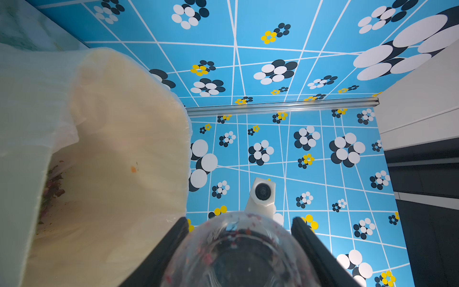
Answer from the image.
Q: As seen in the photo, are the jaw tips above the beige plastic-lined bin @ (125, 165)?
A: No.
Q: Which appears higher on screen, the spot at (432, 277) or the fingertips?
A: The fingertips.
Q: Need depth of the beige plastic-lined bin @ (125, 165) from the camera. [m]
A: 0.293 m.
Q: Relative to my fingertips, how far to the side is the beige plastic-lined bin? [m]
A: Left by 0.205 m.
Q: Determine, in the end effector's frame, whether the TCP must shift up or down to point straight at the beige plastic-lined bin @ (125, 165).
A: Down.
